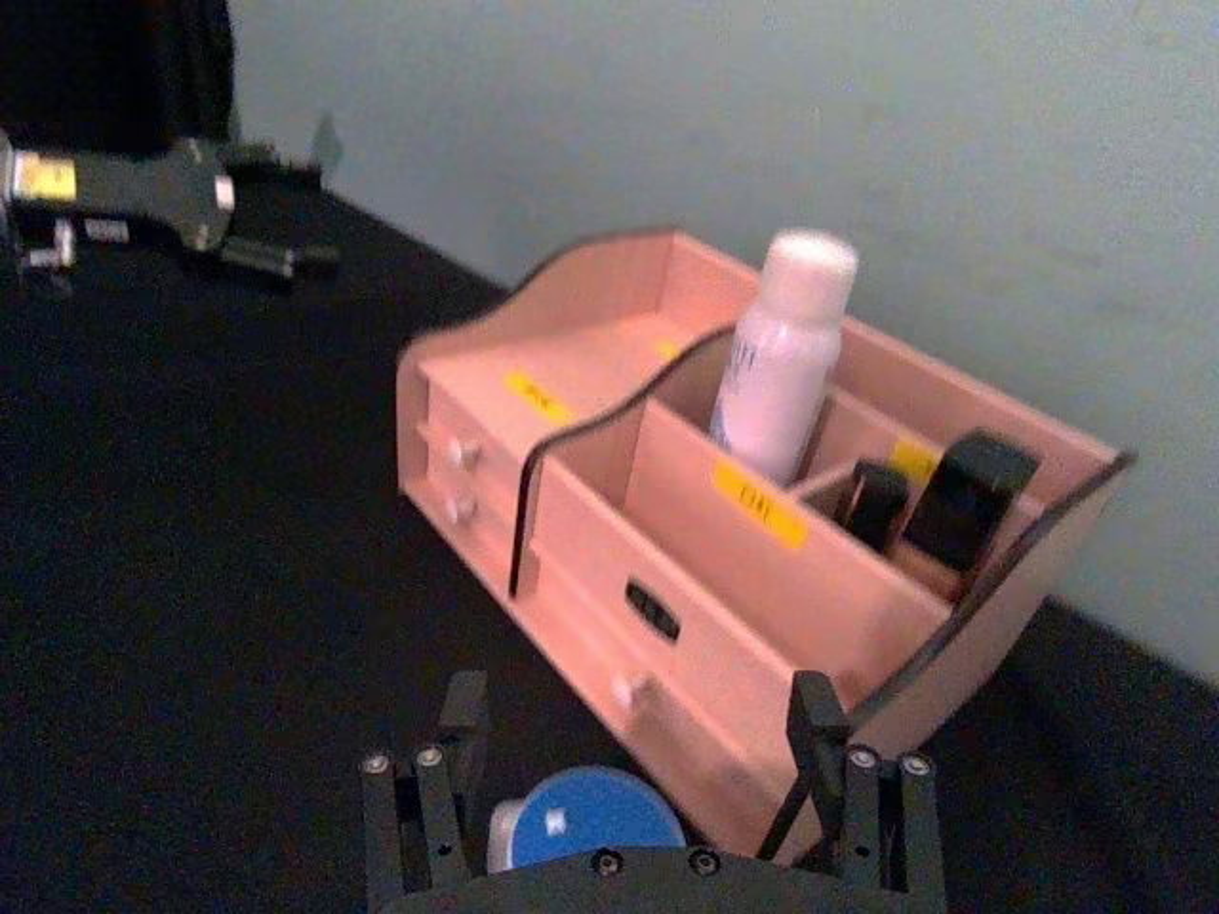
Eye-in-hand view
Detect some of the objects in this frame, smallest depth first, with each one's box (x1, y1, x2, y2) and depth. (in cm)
- white spray bottle: [710, 230, 859, 486]; 30.8 cm
- pink desk organizer: [396, 232, 1129, 853]; 32.6 cm

